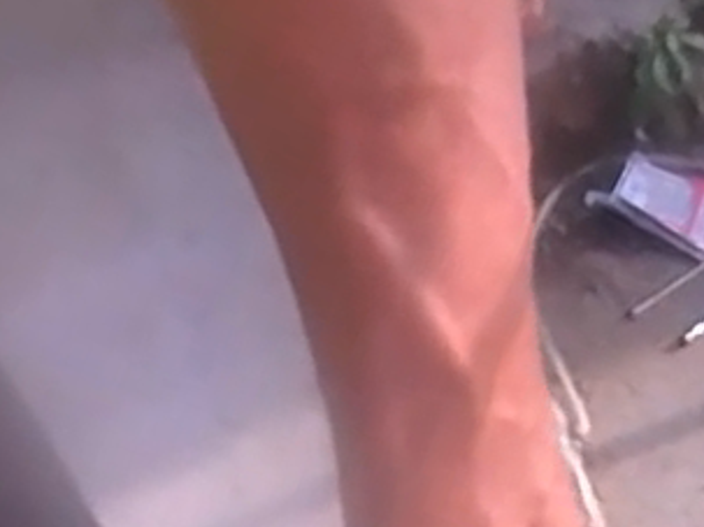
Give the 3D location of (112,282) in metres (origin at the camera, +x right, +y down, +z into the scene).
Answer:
(-0.245, 0.020, 1.444)

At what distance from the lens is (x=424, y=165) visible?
313 millimetres

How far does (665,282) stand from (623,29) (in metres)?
0.34

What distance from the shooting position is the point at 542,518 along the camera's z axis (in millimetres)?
322

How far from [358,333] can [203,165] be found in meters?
1.22

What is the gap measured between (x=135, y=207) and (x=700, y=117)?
72.1 cm

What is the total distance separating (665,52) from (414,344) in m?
1.48

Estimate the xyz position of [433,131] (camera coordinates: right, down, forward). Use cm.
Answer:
(1.9, -3.0, 31.3)

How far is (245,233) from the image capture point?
4.840 ft

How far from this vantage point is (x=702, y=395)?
1.47 m

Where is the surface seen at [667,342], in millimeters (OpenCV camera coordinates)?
(362, 90, 1527)

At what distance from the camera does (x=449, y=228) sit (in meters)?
0.32

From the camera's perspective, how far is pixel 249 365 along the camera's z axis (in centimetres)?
139.7

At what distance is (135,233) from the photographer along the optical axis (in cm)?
147.4

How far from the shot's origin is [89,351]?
140.2 centimetres

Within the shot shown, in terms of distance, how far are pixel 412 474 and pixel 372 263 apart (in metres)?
0.05

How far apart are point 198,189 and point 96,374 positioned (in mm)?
239

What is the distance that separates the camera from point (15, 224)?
57.43 inches
